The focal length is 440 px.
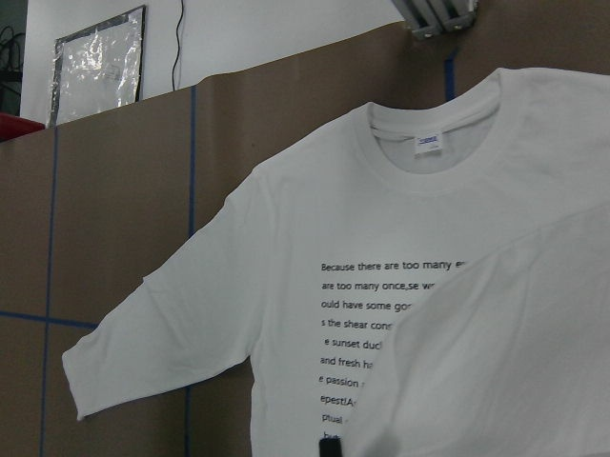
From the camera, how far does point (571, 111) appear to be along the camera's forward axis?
41.9 centimetres

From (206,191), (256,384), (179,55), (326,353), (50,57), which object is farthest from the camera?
(50,57)

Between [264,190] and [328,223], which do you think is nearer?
[328,223]

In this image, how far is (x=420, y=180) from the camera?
19.39 inches

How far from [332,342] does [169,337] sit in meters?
0.289

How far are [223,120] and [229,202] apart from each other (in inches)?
4.96

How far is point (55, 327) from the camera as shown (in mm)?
854

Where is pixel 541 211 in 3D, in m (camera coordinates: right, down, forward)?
(0.228, -0.015, 0.426)

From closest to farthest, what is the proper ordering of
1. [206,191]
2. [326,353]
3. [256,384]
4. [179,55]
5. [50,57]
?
1. [326,353]
2. [256,384]
3. [206,191]
4. [179,55]
5. [50,57]

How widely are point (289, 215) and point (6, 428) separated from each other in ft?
2.720

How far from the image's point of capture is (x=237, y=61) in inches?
30.76

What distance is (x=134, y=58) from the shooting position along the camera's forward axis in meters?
0.935

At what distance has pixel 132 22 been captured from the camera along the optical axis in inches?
37.43

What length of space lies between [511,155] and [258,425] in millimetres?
452

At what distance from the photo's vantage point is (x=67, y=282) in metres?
0.846

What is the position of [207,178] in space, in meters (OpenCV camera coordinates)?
(-0.150, -0.074, 0.670)

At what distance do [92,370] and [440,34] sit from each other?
2.498 feet

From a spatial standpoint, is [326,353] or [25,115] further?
[25,115]

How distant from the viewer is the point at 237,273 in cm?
62.2

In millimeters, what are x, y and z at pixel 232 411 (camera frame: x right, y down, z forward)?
(-102, 256, 609)

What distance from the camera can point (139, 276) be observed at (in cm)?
73.4

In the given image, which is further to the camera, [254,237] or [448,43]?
[254,237]

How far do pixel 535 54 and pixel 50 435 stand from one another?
999 millimetres
